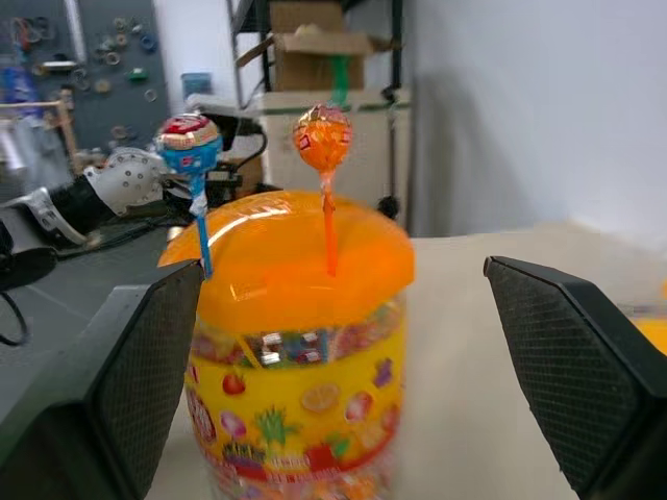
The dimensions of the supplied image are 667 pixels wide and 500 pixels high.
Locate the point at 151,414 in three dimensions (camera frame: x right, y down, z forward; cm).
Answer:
(-3.0, 2.8, 6.9)

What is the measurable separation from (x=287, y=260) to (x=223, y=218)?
0.06 meters

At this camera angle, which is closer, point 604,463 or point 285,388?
point 604,463

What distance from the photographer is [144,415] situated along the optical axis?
0.07m

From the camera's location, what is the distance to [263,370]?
19.6 centimetres

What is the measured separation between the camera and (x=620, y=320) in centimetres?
6.6

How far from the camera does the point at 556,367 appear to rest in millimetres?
73

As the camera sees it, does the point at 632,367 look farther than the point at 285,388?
No

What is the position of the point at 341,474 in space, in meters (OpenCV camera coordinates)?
(0.008, 0.128, 0.230)

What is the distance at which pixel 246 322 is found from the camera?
0.19 metres

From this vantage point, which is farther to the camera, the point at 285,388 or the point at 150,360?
the point at 285,388

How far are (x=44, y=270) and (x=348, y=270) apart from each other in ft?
1.14

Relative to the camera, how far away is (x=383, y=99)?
3.693ft

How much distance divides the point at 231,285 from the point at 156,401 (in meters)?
0.12

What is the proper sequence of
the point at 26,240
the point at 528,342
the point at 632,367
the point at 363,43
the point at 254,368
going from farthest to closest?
1. the point at 363,43
2. the point at 26,240
3. the point at 254,368
4. the point at 528,342
5. the point at 632,367

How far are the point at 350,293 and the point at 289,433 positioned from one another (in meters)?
0.08

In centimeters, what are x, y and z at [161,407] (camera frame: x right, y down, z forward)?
(-3.0, 2.8, 7.3)

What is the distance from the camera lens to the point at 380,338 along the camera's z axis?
0.690 feet

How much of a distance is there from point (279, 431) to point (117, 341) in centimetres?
16.5

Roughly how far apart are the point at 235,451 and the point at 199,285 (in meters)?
0.15

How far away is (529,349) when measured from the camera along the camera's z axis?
83mm

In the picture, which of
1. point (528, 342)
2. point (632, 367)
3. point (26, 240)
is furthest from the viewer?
point (26, 240)

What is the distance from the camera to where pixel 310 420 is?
208 millimetres
